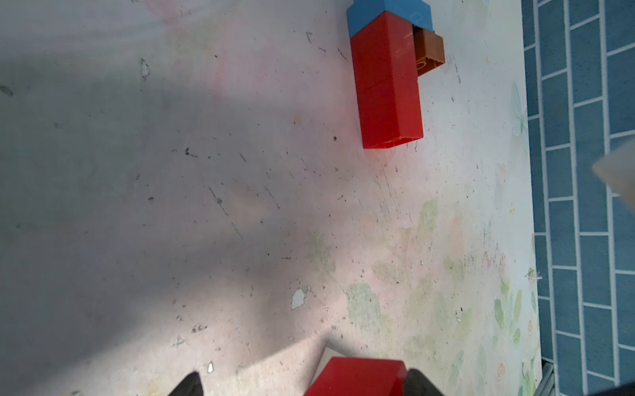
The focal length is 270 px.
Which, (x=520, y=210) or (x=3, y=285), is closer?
(x=3, y=285)

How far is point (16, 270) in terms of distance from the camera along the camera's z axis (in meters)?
0.08

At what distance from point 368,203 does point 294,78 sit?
0.318 feet

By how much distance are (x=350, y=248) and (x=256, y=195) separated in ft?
0.26

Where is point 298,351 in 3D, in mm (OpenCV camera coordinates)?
(-12, 88, 155)

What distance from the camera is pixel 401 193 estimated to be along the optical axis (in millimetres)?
236

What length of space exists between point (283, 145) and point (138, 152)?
75 mm

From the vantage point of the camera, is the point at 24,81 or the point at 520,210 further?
the point at 520,210

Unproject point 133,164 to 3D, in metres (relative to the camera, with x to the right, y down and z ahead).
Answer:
(-0.078, -0.013, 0.111)

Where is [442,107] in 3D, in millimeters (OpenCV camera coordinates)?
(129, -87, 296)

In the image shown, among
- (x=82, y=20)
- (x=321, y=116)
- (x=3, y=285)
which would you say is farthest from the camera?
(x=321, y=116)

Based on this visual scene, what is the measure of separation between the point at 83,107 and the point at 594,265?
2.403ft

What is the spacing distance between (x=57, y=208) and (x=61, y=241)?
12 mm

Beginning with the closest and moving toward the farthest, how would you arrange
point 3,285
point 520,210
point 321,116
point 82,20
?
point 3,285 < point 82,20 < point 321,116 < point 520,210

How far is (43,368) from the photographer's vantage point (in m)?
0.09

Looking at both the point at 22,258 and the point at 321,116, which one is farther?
the point at 321,116

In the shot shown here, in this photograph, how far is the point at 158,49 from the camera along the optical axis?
0.12 meters

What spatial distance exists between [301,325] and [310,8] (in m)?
0.19

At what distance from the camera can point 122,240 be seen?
0.344 feet

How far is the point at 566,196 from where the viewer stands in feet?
1.74

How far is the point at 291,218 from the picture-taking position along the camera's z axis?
0.523ft

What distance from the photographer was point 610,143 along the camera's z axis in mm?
489

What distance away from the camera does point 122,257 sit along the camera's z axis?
10.4cm
